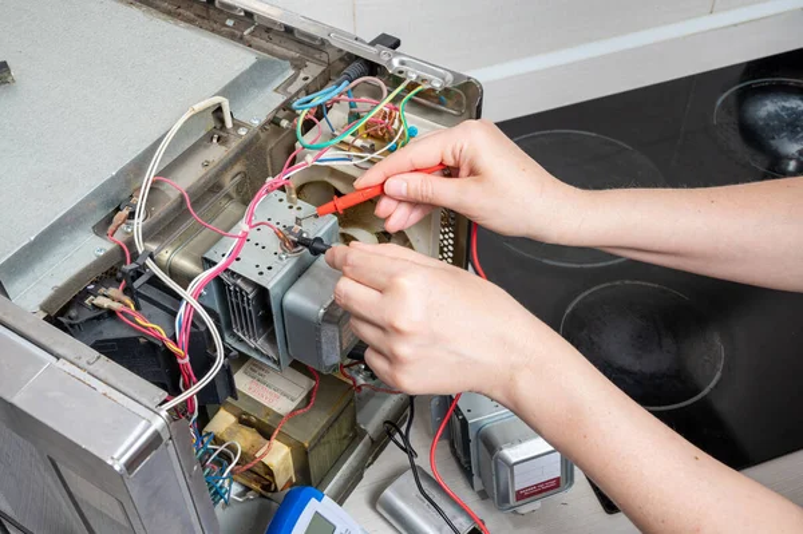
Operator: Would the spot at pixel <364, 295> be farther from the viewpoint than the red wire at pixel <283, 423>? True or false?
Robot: False
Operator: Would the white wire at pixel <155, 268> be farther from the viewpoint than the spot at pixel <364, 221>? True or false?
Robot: False
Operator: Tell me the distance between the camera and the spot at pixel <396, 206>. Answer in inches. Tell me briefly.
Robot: Roughly 45.9 in from the viewpoint.
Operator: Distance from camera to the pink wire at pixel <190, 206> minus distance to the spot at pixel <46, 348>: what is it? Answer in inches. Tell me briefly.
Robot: The gap is 6.8 in.
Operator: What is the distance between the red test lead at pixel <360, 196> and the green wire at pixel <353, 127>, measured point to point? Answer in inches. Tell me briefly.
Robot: It's about 3.2 in.
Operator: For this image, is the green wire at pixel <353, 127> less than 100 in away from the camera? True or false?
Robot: True
